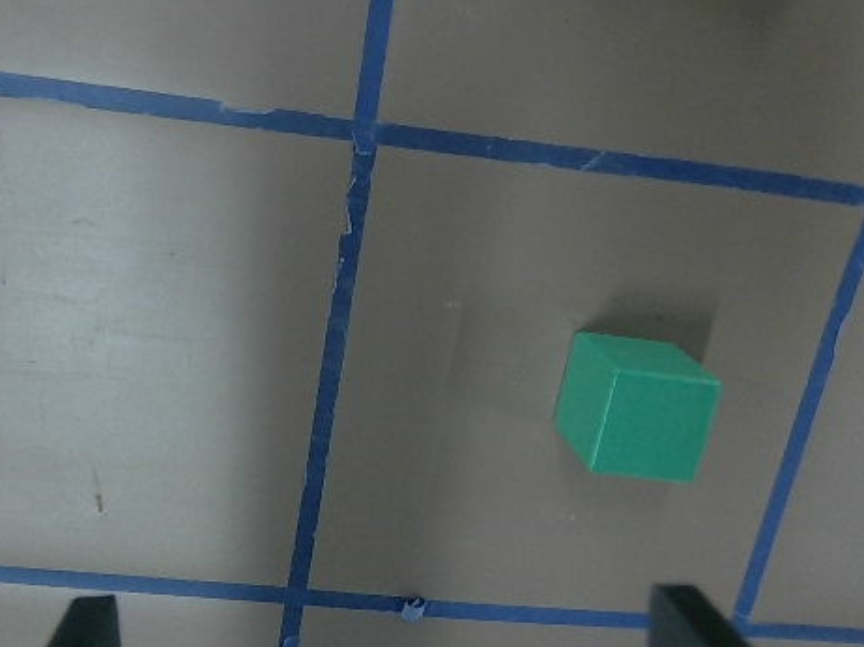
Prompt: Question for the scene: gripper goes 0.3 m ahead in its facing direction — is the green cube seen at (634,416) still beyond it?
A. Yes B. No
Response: B.

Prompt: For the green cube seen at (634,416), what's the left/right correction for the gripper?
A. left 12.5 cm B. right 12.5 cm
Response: B.

